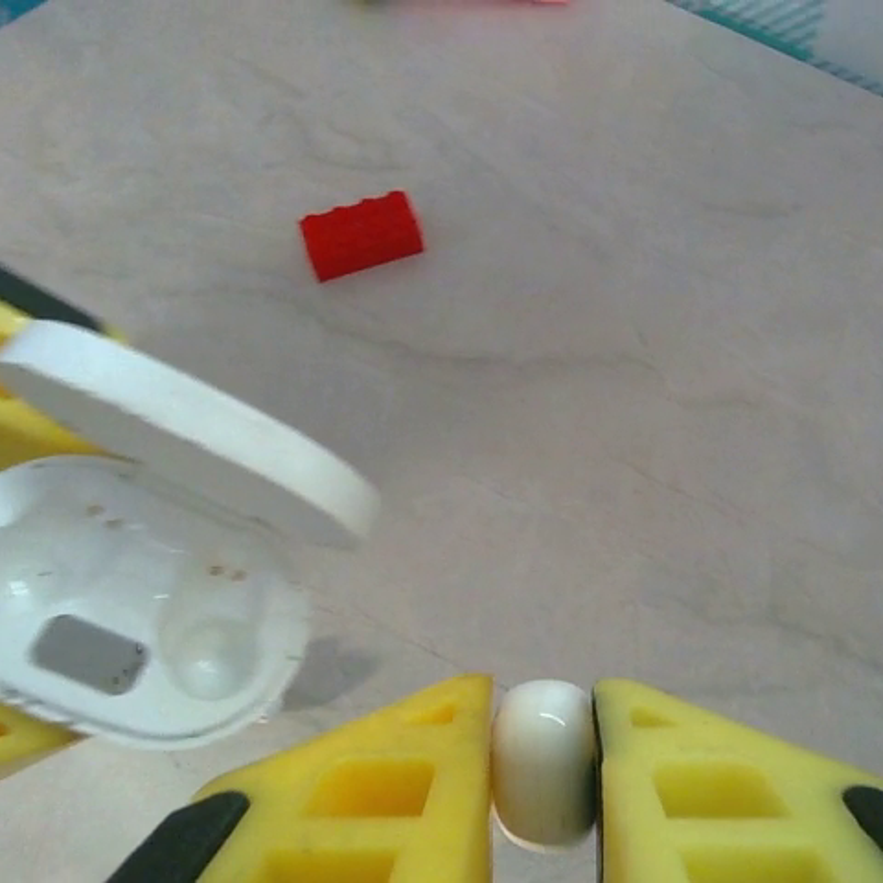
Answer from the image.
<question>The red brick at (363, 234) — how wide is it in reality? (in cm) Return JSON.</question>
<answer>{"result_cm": 3.6}</answer>
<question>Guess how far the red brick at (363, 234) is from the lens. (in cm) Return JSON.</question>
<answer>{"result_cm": 40.0}</answer>
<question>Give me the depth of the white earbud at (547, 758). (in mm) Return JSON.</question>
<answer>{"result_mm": 83}</answer>
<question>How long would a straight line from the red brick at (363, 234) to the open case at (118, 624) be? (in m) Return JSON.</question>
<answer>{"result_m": 0.321}</answer>
